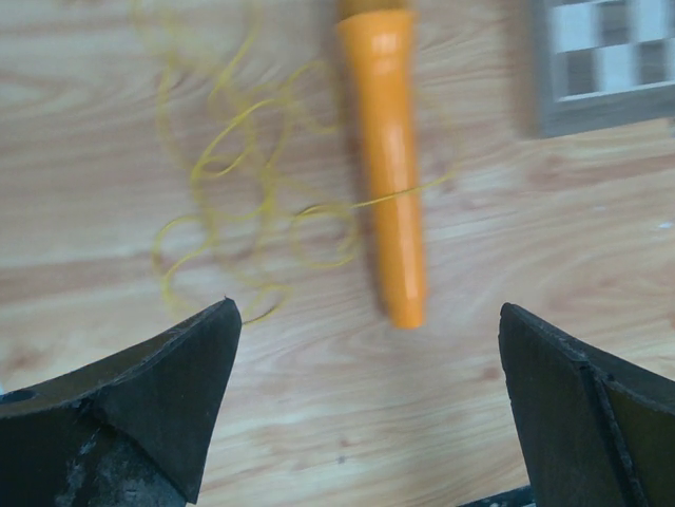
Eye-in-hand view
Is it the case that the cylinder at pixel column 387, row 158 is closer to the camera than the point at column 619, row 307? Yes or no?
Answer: yes
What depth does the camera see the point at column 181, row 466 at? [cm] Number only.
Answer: 10.7
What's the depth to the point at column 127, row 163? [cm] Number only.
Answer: 30.3
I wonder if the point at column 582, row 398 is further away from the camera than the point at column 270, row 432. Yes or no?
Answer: no
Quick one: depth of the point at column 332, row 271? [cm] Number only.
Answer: 33.4
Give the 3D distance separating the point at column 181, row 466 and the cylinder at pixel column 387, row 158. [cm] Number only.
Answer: 22.7
